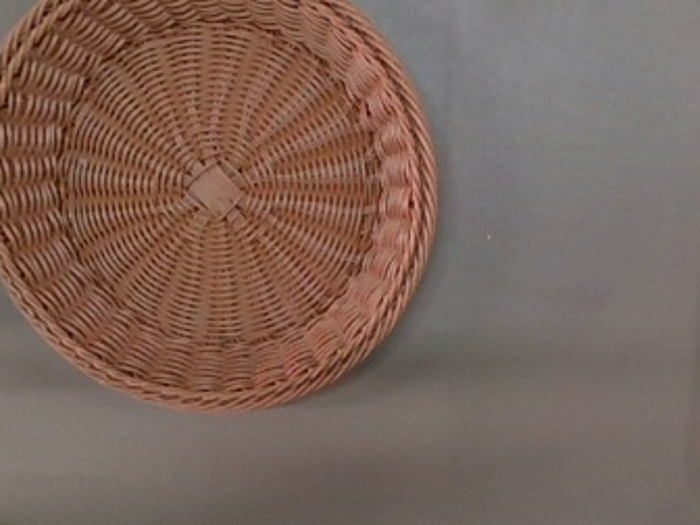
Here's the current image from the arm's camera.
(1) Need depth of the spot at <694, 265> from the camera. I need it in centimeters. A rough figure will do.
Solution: approx. 57 centimeters
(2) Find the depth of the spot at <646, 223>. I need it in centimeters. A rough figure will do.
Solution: approx. 57 centimeters
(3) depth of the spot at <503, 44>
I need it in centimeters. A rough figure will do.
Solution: approx. 56 centimeters
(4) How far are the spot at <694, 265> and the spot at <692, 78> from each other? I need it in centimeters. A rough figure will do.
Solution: approx. 13 centimeters
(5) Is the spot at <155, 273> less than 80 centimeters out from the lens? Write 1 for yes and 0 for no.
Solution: 1
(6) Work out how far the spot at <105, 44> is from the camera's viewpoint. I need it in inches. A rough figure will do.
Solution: approx. 22 inches
